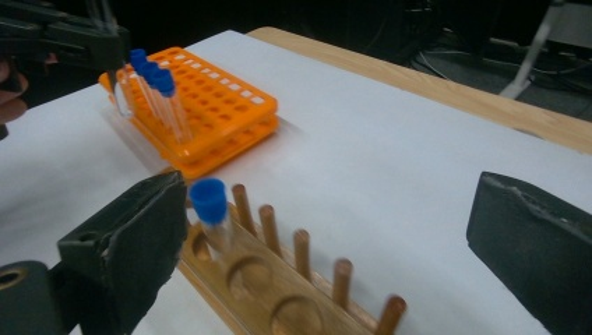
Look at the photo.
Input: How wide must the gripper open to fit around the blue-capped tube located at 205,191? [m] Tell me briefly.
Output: Approximately 0.013 m.
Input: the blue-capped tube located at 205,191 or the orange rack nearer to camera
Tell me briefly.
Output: The blue-capped tube, it seems.
